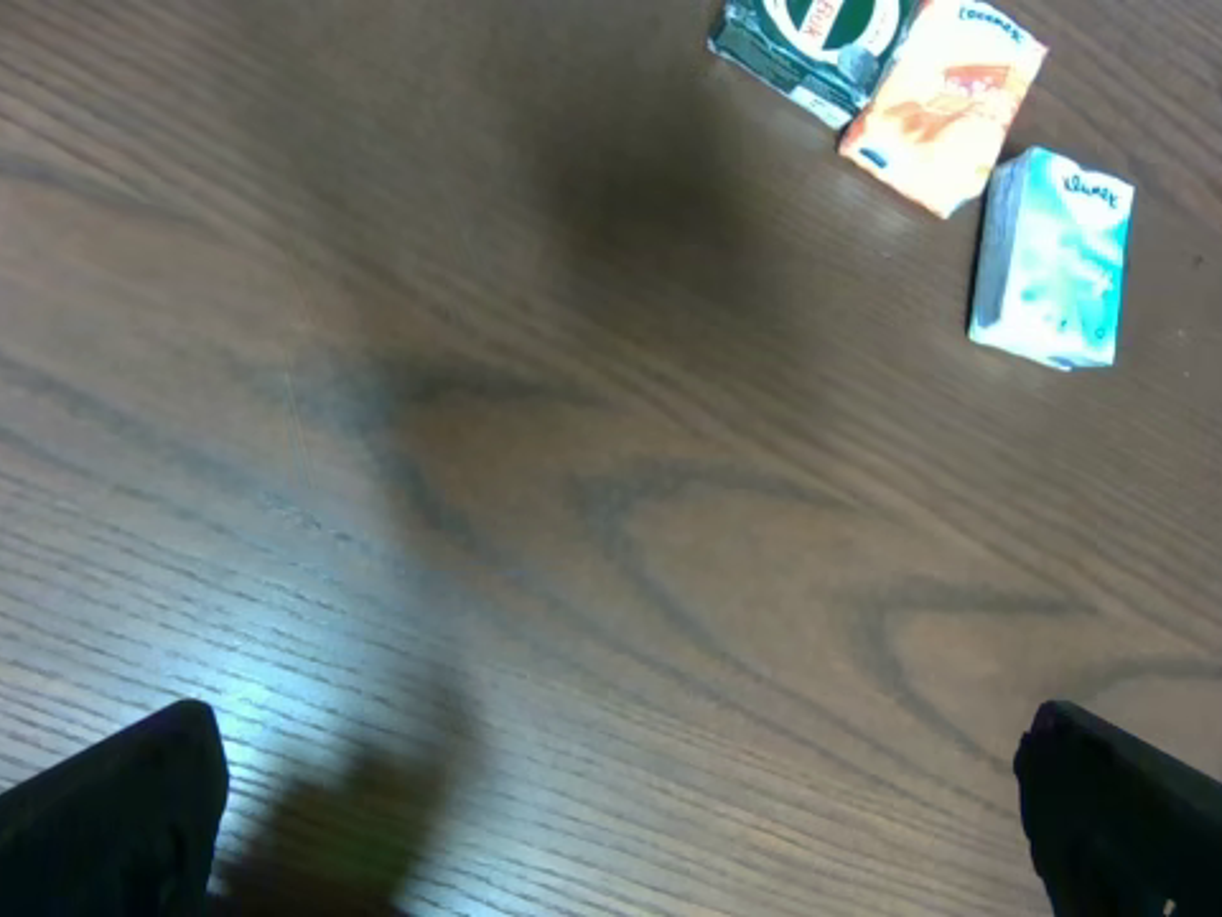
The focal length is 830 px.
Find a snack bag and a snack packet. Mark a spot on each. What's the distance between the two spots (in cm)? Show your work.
Snack bag: at (927, 131), depth ≈ 30.1 cm
Snack packet: at (1047, 304), depth ≈ 30.7 cm
Offset in the image plane ≈ 7.8 cm
Depth offset = 30.7 − 30.1 = 0.6 cm
Total distance = √(offset in the image plane² + depth offset²) = √(7.8² + 0.6²) = 7.8 cm
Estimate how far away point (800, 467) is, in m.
0.306
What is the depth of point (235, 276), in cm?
26.0
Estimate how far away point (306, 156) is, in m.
0.268
